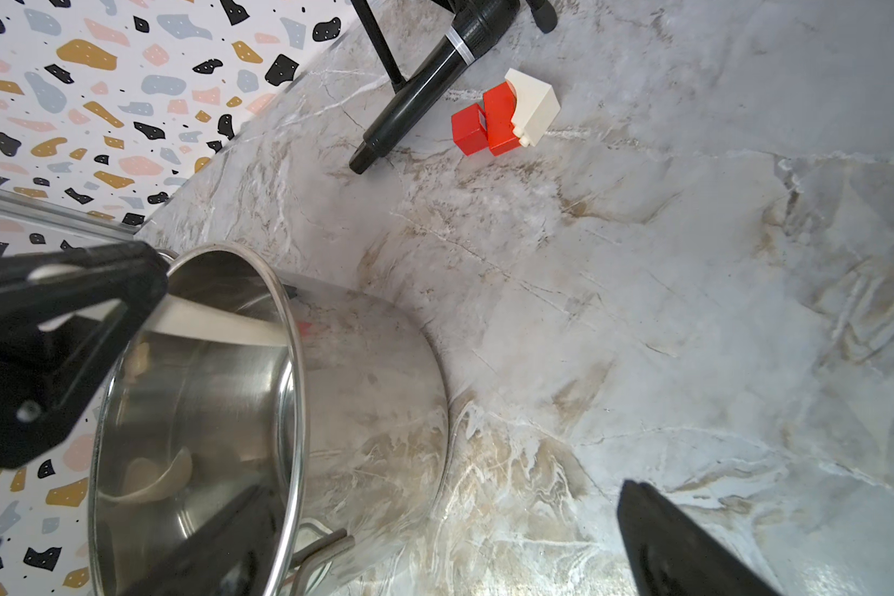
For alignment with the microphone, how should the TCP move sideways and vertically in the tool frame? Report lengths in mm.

26 right, then 151 up

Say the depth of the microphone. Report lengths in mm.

344

